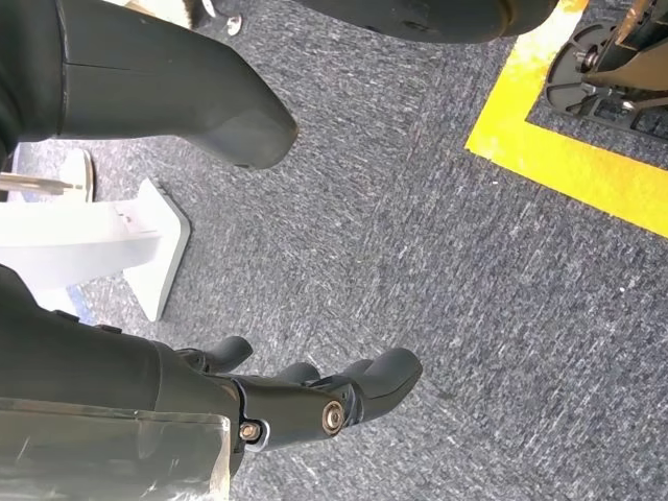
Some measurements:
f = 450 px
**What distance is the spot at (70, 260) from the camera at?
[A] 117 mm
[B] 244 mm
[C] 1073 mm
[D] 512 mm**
C

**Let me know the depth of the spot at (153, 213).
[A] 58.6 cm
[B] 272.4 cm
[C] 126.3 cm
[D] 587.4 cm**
C

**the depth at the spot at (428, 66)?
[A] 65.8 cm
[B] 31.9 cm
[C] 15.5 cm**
A

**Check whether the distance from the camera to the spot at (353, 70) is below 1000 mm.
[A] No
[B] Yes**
B

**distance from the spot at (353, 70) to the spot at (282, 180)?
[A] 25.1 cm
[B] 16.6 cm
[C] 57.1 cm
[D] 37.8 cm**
A

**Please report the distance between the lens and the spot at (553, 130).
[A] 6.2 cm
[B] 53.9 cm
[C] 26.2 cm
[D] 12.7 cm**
B

